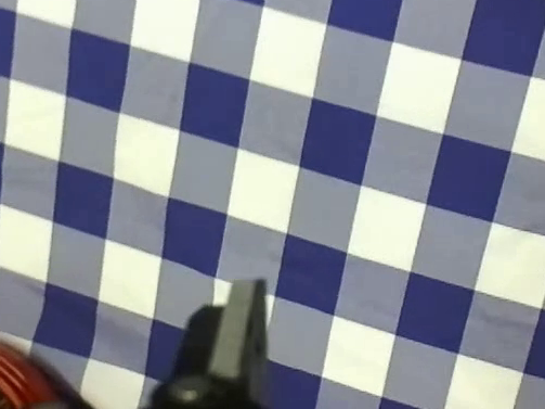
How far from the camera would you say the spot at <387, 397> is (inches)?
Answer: 20.0 in
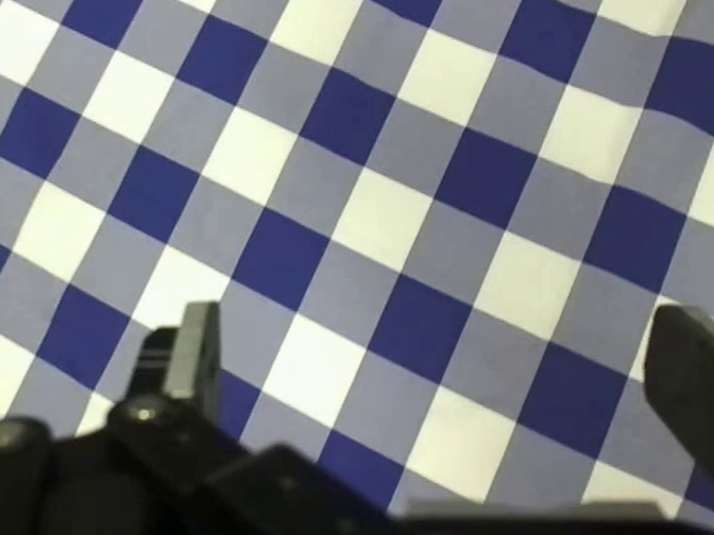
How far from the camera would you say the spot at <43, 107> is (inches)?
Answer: 17.2 in
